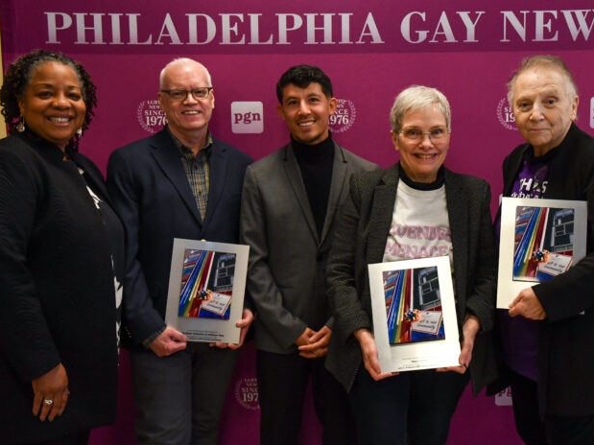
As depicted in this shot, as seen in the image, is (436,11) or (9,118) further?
(436,11)

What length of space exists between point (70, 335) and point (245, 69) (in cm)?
164

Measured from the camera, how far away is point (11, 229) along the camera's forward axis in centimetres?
155

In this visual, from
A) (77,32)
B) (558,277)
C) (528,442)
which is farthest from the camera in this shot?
(77,32)

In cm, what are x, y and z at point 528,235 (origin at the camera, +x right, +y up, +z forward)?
(84, -5, 183)

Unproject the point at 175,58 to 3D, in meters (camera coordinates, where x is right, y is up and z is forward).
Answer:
(-0.64, 0.86, 2.70)

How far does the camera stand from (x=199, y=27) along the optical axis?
2687 millimetres

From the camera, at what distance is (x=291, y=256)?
226cm

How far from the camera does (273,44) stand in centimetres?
270

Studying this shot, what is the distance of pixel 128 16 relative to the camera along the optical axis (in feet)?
8.80

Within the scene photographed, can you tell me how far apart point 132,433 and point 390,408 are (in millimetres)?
1681

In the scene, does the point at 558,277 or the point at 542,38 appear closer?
the point at 558,277

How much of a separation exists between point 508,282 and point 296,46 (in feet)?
5.36

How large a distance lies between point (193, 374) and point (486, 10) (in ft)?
7.86

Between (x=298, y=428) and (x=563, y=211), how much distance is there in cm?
149

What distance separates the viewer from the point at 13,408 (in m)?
1.61

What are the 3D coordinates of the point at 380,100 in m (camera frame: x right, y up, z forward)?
(0.45, 0.66, 2.73)

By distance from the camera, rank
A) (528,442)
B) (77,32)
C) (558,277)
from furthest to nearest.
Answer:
(77,32)
(528,442)
(558,277)

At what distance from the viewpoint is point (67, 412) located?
1695 mm

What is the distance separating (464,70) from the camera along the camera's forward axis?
271 cm

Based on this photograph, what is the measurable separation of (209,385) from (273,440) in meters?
0.39

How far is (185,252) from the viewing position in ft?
7.18

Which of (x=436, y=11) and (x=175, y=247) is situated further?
(x=436, y=11)
